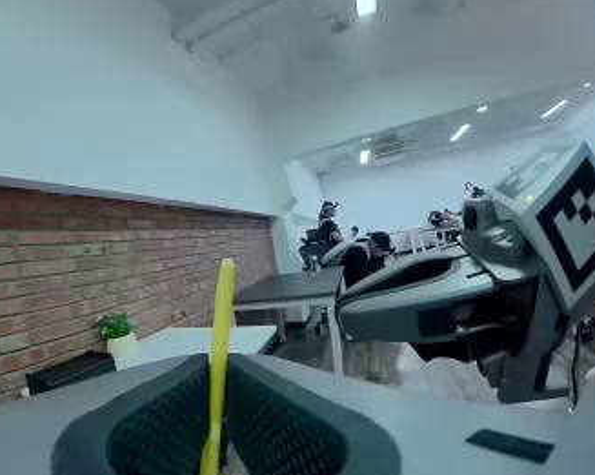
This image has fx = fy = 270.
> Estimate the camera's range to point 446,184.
5.3 metres
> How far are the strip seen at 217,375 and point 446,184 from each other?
6.1 metres
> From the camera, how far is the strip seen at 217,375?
0.1 metres
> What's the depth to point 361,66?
3.2 metres
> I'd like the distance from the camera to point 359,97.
3.2 metres
